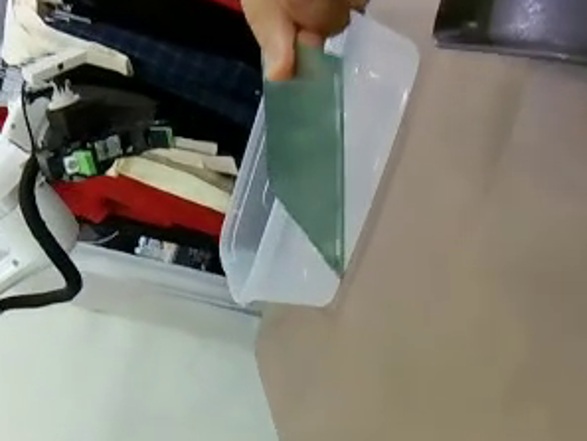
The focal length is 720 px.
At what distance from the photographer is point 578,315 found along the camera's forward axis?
0.386 meters

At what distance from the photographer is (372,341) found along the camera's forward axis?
64.0 centimetres

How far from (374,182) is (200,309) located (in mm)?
1475

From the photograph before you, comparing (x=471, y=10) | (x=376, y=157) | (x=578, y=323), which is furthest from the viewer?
(x=376, y=157)

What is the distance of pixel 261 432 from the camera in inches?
80.65

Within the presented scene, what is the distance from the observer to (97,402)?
6.339 feet

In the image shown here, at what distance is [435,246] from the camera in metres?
0.580

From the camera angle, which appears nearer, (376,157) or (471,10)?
(471,10)

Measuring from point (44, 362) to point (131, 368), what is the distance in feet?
0.815

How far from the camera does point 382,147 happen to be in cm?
70.4

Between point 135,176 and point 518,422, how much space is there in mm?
1639

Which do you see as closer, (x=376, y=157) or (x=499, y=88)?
(x=499, y=88)

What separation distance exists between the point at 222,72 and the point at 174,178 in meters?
0.343

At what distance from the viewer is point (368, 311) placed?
66.5 cm

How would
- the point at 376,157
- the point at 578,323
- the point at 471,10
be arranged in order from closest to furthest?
the point at 578,323, the point at 471,10, the point at 376,157

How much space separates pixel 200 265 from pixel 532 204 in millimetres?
2206

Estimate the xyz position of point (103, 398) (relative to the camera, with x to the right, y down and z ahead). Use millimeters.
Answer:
(-536, 503, 1934)

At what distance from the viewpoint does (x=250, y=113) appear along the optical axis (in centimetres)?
185.1

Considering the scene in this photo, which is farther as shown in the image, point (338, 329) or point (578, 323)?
point (338, 329)

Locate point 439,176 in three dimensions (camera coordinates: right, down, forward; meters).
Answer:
(0.125, -0.039, 0.603)

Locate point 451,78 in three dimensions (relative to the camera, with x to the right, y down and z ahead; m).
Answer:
(0.144, -0.129, 0.629)

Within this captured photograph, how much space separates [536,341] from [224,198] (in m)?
1.635

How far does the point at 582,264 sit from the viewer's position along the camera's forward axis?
0.394 metres
